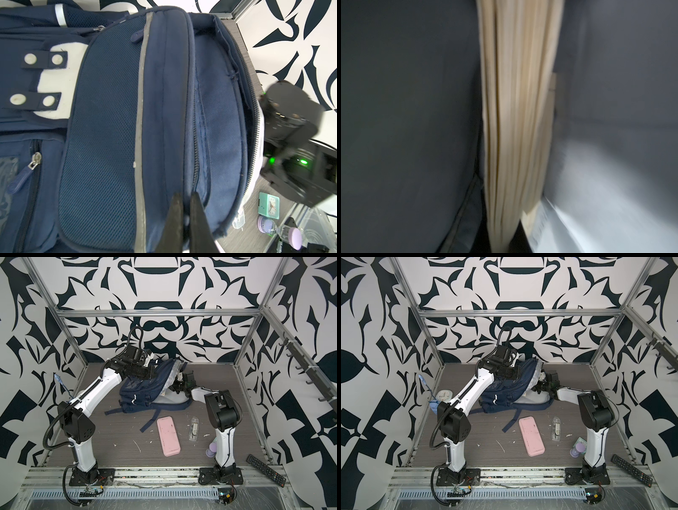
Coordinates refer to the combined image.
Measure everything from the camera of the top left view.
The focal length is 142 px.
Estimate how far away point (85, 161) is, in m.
0.139
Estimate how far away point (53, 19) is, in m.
0.236
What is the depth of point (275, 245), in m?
0.437
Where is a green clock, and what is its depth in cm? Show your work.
Position in the image: (269, 204)
Edge pixels: (258, 204), (279, 206)
Apparent span = sqrt((279 - 258)^2 + (206 - 204)^2) = 21 px
True span ≈ 6.9 cm
Depth = focal length * true span / apparent span = 142 * 6.9 / 21 = 46.7 cm
